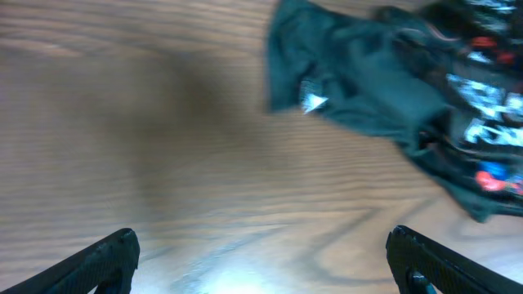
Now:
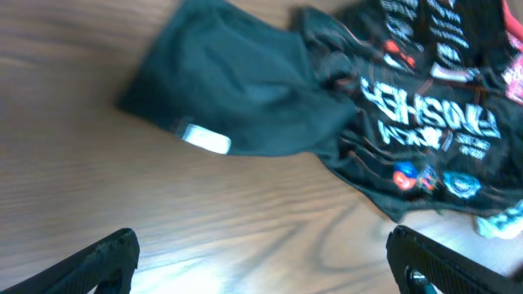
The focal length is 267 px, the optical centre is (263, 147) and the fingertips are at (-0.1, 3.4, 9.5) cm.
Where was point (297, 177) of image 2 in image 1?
[374, 164]
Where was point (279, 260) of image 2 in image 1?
[353, 240]
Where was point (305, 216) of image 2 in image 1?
[381, 202]
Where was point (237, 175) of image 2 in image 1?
[318, 157]
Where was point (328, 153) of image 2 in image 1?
[407, 141]
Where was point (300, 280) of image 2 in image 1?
[372, 262]
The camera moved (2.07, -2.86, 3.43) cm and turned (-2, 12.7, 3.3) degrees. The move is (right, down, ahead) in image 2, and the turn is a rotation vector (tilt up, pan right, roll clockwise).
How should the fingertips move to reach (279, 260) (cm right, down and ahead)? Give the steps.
Match in image 1: (353, 240)
Lens distortion: small
With the camera's turn undone = (353, 240) rotated by (2, -12.7, -3.3) degrees = (295, 222)
Disparity in y = 222 − 260 = -38 px
Pixels from centre = 222 − 147 = 75 px
Depth = (focal length × move down − pixels from centre × move ahead) ÷ disparity = (267 × (-2.86) − 75 × 3.43) ÷ (-38) = (-763.62 − 257.25) ÷ (-38) = -1020.87 ÷ (-38) = 26.9 cm
Right of the camera = (x − centre x) × depth ÷ focal length = (279 − 263) × 26.9 ÷ 267 = 1.6 cm
Down from the camera = (y − centre y) × depth ÷ focal length = (260 − 147) × 26.9 ÷ 267 = 11.4 cm
From the fingertips = (right, down, depth) − fingertips = (1.6, 11.4, 26.9) − (-0.1, 3.4, 9.5) = (1.7, 8.0, 17.4) cm
If I closed now, would that point be between the fingertips? no
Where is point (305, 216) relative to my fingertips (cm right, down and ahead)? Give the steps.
Match in image 1: (381, 202)
Lens distortion: small
With the camera's turn undone = (381, 202) rotated by (2, -12.7, -3.3) degrees = (318, 184)
Disparity in y = 184 − 216 = -32 px
Pixels from centre = 184 − 147 = 37 px
Depth = (focal length × move down − pixels from centre × move ahead) ÷ disparity = (267 × (-2.86) − 37 × 3.43) ÷ (-32) = (-763.62 − 126.91) ÷ (-32) = -890.53 ÷ (-32) = 27.8 cm
Right of the camera = (x − centre x) × depth ÷ focal length = (305 − 263) × 27.8 ÷ 267 = 4.4 cm
Down from the camera = (y − centre y) × depth ÷ focal length = (216 − 147) × 27.8 ÷ 267 = 7.2 cm
From the fingertips = (right, down, depth) − fingertips = (4.4, 7.2, 27.8) − (-0.1, 3.4, 9.5) = (4.5, 3.8, 18.3) cm
If I closed now, would that point be between the fingertips? no
